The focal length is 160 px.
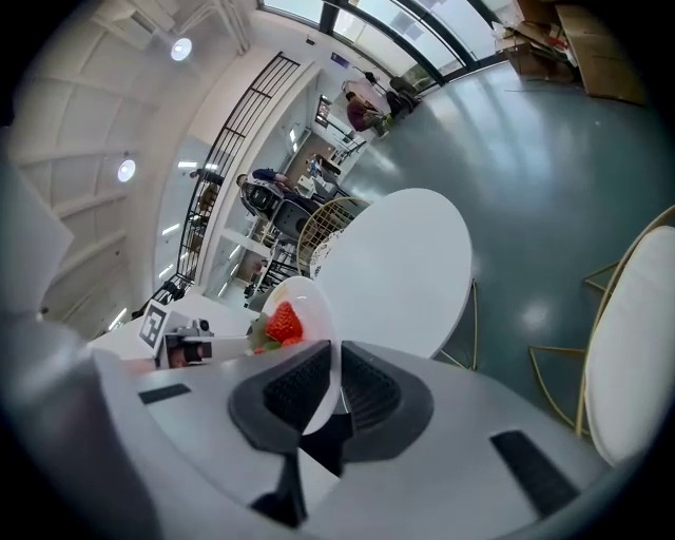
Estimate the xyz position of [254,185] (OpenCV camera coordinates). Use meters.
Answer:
(-0.747, -0.743, 1.287)

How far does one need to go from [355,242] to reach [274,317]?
352mm

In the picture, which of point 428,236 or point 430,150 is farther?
point 430,150

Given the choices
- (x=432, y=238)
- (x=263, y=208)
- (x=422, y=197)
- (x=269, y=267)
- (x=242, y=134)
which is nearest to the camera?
(x=432, y=238)

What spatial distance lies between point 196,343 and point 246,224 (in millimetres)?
5679

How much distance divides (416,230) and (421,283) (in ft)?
0.373

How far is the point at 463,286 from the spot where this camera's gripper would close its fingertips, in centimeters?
17.7

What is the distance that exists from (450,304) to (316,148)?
765.2cm

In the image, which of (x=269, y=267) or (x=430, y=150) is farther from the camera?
(x=269, y=267)

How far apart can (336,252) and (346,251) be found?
66 mm

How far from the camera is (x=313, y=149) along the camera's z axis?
5858 mm

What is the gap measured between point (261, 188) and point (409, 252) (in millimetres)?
1477

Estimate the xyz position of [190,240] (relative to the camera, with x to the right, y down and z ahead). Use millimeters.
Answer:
(-4859, -823, 4205)

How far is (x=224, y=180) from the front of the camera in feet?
11.856

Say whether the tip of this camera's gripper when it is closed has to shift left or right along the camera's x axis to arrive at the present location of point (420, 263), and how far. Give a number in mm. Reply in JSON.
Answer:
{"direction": "right", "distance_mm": 145}

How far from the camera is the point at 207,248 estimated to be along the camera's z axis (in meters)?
4.407

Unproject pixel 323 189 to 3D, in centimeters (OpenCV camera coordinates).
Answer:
(-15.6, -95.0, 186.7)

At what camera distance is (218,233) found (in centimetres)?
430.8

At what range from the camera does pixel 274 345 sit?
15.8 centimetres

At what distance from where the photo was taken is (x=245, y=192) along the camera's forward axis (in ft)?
4.417

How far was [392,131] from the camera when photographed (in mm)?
2874

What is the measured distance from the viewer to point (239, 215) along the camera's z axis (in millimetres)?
4503

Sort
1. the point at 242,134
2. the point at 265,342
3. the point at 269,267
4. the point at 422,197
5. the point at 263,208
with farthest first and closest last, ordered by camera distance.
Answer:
1. the point at 242,134
2. the point at 269,267
3. the point at 263,208
4. the point at 422,197
5. the point at 265,342

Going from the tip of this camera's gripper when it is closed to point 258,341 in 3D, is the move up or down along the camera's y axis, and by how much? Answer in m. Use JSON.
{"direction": "down", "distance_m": 0.033}

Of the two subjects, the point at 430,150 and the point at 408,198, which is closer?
the point at 408,198

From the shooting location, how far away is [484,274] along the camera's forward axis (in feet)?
2.031

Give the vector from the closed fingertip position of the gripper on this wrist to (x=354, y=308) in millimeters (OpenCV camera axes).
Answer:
(48, 39, 226)
